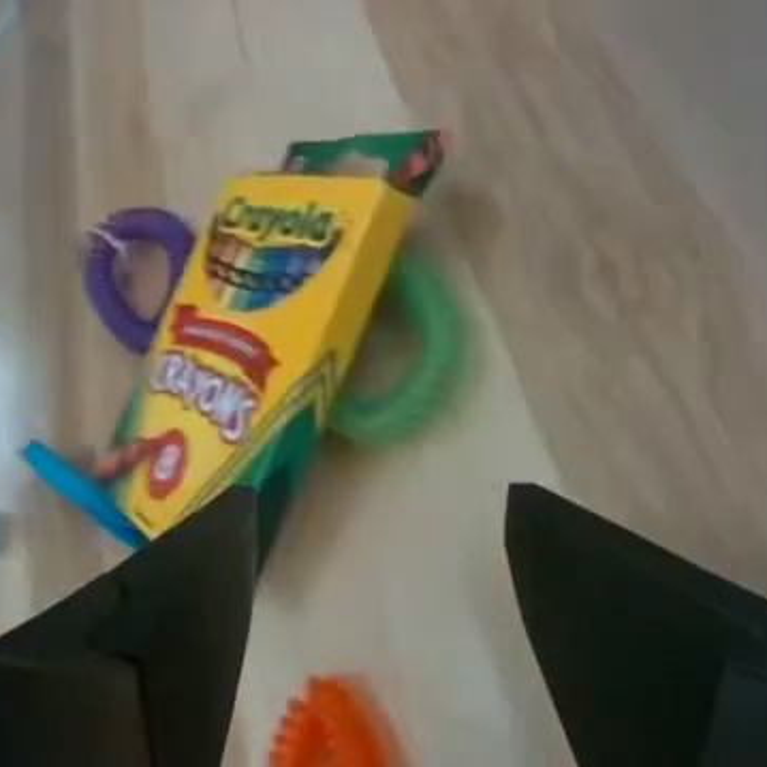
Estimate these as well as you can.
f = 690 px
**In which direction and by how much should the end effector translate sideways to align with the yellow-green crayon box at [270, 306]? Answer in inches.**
Probably 0.9 in left.

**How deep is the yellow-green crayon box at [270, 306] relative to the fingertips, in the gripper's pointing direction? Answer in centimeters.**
Estimated 6.3 cm.

